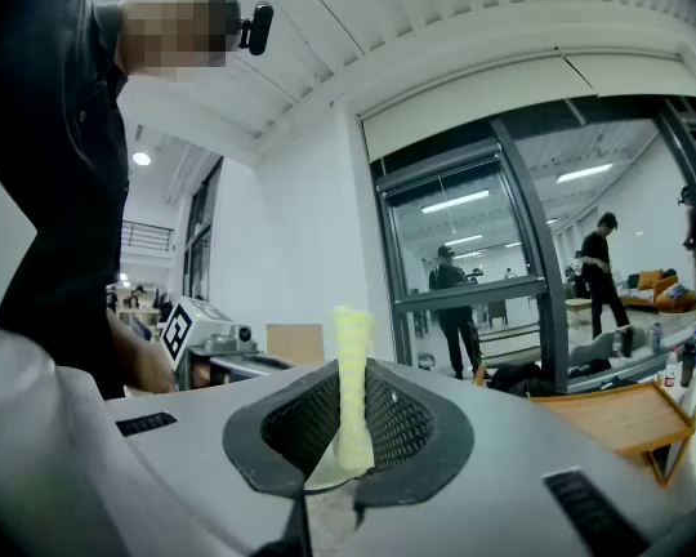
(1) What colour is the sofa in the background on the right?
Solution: Orange
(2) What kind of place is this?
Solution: An indoor room with white walls
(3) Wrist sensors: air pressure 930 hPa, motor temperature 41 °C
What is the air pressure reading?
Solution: The air pressure reading is 930 hPa.
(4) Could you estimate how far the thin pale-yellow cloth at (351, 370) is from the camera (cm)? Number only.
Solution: 10.0
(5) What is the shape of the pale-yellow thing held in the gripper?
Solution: Long, narrow and upright
